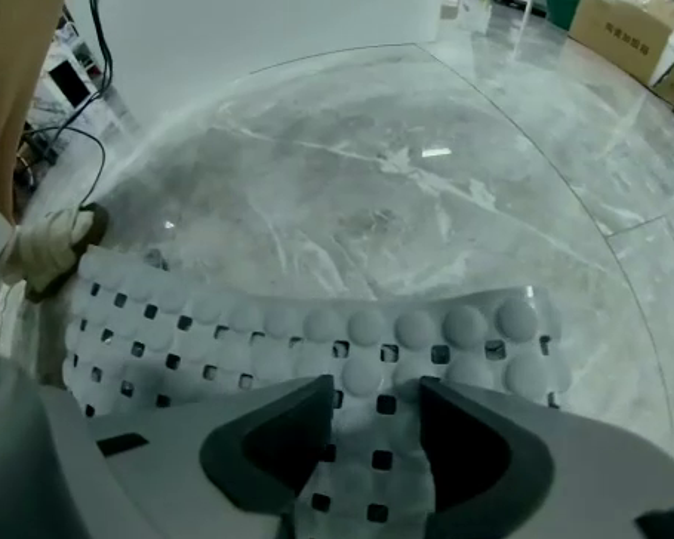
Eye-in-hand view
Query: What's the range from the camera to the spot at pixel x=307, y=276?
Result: It's roughly 16.0cm from the lens.
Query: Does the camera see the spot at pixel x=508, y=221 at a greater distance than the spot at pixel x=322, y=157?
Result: No
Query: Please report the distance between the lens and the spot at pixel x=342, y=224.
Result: It's roughly 17.2cm from the lens.
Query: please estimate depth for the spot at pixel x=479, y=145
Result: Somewhere near 18.5cm.
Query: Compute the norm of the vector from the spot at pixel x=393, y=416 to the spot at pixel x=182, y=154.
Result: About 38.3cm, straight-line.
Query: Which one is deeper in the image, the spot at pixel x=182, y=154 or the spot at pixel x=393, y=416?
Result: Probably the spot at pixel x=182, y=154.
